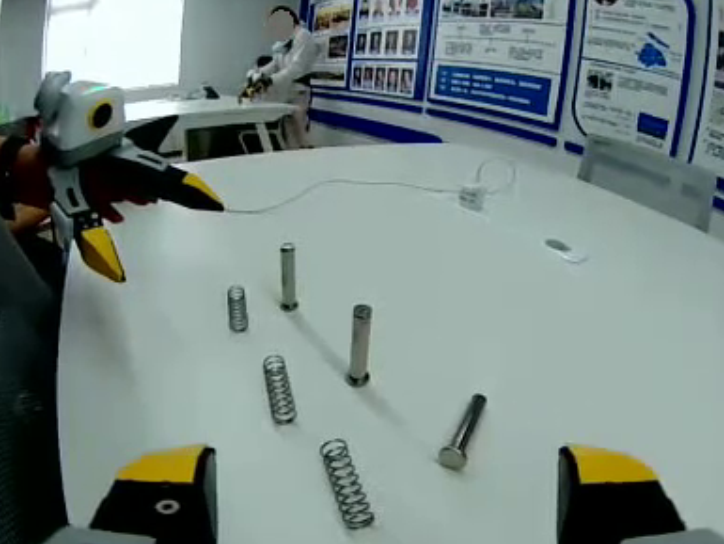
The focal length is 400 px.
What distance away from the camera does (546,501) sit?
0.179 m

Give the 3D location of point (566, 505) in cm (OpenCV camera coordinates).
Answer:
(4.6, 5.4, 7.1)

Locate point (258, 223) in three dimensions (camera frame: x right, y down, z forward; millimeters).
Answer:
(-139, -65, 516)

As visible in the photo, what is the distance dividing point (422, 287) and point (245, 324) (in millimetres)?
176

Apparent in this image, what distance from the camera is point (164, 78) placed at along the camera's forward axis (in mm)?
3674

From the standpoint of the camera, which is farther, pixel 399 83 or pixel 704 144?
pixel 399 83

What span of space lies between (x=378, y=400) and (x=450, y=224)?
358 mm

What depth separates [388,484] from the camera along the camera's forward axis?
0.638ft

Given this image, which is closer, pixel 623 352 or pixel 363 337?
pixel 363 337

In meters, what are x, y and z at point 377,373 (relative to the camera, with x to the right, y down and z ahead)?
(0.010, 0.072, 0.276)

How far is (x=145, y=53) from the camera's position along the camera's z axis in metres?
3.418

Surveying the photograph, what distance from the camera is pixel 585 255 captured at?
1.649 ft

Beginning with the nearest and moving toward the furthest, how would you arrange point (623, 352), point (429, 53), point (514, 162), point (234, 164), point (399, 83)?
1. point (623, 352)
2. point (234, 164)
3. point (514, 162)
4. point (429, 53)
5. point (399, 83)

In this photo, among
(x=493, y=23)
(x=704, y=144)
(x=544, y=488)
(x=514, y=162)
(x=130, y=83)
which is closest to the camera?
(x=544, y=488)

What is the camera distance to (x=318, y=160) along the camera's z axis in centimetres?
87.2

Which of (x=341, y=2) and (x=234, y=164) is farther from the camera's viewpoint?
(x=341, y=2)

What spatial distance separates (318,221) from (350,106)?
3571mm

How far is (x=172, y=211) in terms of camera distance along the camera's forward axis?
21.43 inches

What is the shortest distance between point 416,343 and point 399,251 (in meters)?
0.173

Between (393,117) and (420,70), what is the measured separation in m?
0.513

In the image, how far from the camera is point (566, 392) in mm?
260

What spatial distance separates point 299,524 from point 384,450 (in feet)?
0.224

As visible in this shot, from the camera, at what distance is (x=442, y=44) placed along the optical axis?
2589mm
